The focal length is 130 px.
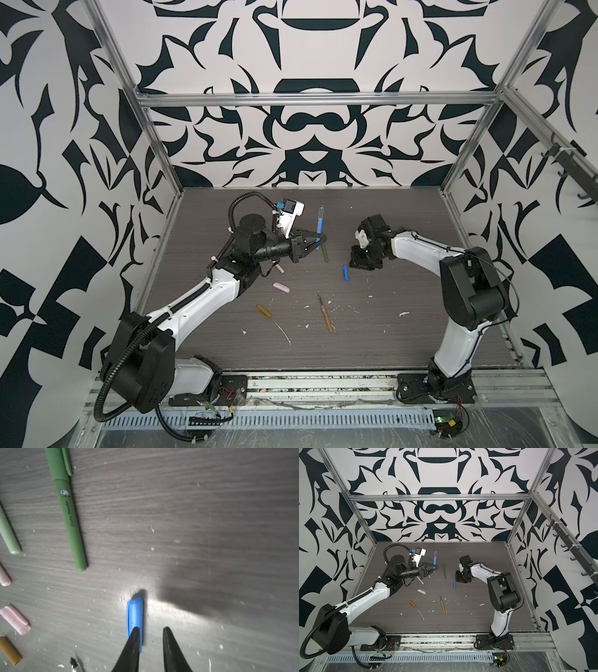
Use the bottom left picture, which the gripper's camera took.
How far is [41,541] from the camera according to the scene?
0.509 feet

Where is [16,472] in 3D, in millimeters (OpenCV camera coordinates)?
(-148, -92, 145)

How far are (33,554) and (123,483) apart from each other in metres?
0.151

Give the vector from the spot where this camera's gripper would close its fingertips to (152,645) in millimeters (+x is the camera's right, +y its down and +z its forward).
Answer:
(2, 32, 36)

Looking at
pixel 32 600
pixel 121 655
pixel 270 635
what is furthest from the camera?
pixel 32 600

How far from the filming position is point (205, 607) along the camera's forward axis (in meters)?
0.102

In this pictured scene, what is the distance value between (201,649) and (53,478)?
195 mm

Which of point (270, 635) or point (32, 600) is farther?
point (32, 600)

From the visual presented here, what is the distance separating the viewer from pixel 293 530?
0.074m

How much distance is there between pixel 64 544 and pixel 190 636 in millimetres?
158

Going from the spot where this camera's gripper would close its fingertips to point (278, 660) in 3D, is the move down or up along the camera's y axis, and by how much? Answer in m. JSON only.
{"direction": "down", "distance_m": 0.019}

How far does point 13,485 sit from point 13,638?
0.850 ft

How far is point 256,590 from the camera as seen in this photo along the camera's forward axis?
3.41 inches

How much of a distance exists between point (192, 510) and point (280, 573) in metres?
0.070

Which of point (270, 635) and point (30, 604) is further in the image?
point (30, 604)

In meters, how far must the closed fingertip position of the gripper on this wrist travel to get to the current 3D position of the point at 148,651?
0.056

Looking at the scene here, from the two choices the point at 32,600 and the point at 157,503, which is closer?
the point at 157,503

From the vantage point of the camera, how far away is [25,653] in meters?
0.239

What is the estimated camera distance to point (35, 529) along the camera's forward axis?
0.154m

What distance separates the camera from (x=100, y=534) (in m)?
0.123

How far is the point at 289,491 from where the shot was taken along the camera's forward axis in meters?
0.071

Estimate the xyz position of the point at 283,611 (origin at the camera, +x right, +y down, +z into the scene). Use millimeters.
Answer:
(92, 33, 84)

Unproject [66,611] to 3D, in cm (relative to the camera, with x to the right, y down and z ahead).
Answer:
(-10.8, 6.3, 16.7)

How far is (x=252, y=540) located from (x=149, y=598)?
91 mm

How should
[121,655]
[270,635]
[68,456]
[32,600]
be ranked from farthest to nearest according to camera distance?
[32,600] → [68,456] → [270,635] → [121,655]

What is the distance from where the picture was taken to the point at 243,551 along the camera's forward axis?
0.277 ft

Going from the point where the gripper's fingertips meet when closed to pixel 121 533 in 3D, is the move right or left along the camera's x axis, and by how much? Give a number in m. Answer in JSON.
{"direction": "left", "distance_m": 0.027}
